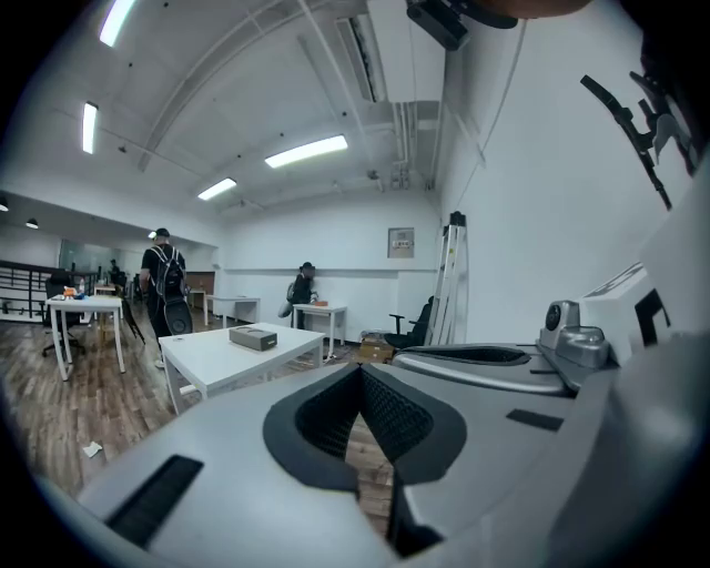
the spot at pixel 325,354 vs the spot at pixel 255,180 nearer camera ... spot at pixel 325,354
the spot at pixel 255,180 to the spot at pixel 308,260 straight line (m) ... 2.11
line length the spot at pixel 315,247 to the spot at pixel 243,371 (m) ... 3.01
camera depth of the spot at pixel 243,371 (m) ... 0.47
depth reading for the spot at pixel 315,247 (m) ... 3.28
